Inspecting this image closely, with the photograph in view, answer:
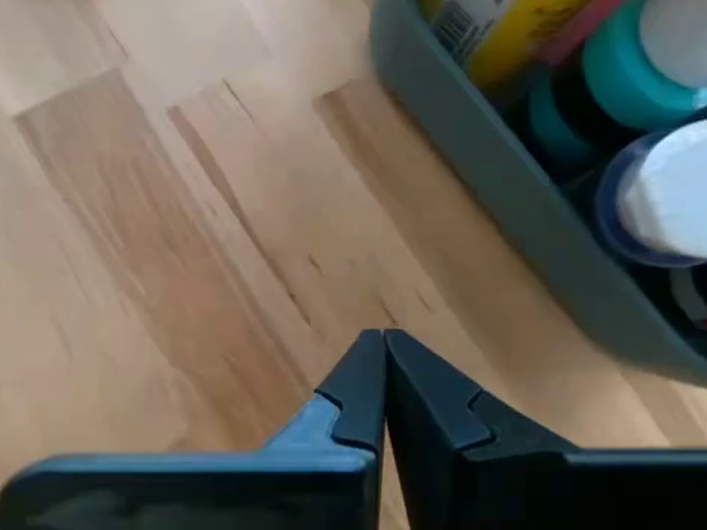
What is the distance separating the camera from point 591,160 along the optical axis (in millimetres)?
144

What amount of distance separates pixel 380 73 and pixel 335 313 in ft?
0.305

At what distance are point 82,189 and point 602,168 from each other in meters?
0.163

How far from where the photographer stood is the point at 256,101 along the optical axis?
17.4 cm

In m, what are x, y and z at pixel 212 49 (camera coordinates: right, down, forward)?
(-0.052, -0.078, 0.174)

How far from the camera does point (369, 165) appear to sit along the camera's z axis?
180mm

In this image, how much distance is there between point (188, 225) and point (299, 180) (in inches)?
1.65

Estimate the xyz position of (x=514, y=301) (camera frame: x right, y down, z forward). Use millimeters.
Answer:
(61, 14, 184)

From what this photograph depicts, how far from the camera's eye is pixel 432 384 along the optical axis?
0.249ft

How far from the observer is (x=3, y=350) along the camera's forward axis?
0.468 ft

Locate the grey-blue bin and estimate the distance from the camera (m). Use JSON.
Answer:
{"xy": [546, 234], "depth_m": 0.156}

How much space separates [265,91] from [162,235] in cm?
6.4

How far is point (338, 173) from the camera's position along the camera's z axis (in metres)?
0.177

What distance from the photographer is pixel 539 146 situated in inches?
5.95

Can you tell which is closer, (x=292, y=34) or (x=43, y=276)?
(x=43, y=276)

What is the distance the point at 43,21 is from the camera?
0.162 m

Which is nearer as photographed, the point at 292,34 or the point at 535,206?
the point at 535,206

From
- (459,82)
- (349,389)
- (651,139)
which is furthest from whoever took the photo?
(459,82)
